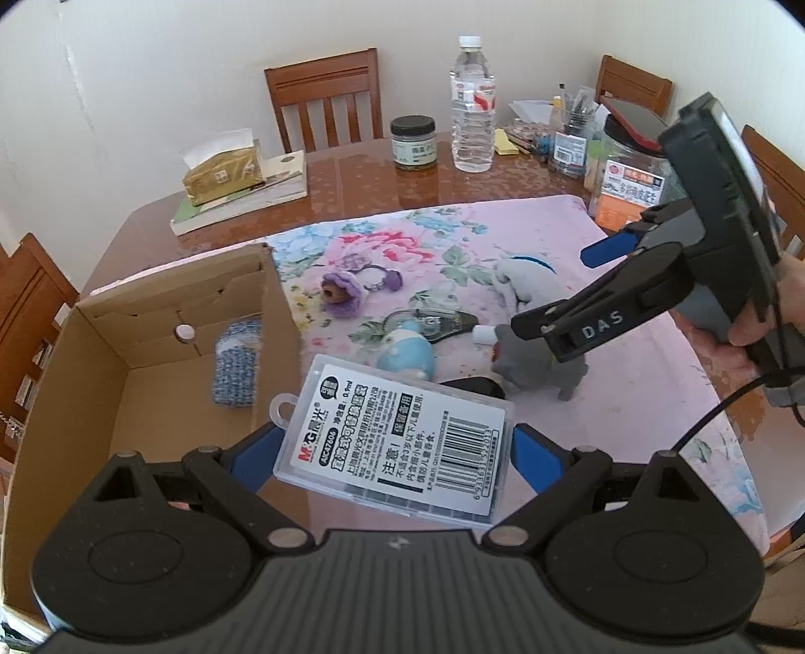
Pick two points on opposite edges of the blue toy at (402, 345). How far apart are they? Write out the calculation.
Actual size ≈ 4.0 cm
Opposite edges: (382, 340), (433, 355)
Size in the image = √((433 - 382)² + (355 - 340)²) = 53 px
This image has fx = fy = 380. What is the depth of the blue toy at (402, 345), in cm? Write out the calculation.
Distance from the camera = focal length × actual size / size in the image = 380 × 4.0 / 53 = 28.7 cm
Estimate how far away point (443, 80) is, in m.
1.120
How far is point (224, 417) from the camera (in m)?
0.297
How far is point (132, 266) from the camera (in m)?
0.491
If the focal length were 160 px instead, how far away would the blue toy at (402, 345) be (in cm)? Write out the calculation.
Distance from the camera = focal length × actual size / size in the image = 160 × 4.0 / 53 = 12.1 cm
